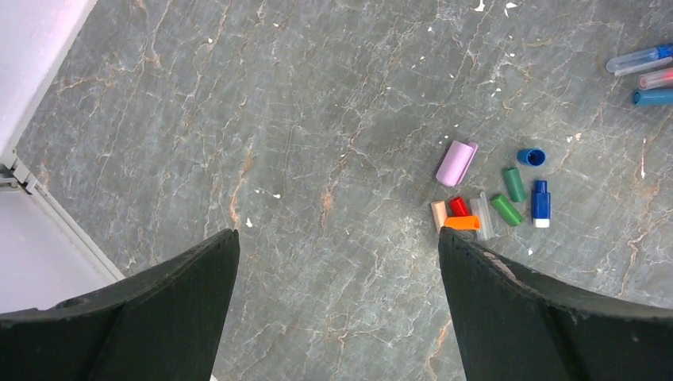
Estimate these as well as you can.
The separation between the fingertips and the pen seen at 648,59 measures 30.0cm.
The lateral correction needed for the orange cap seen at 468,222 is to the right.
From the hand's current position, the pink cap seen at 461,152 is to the right.
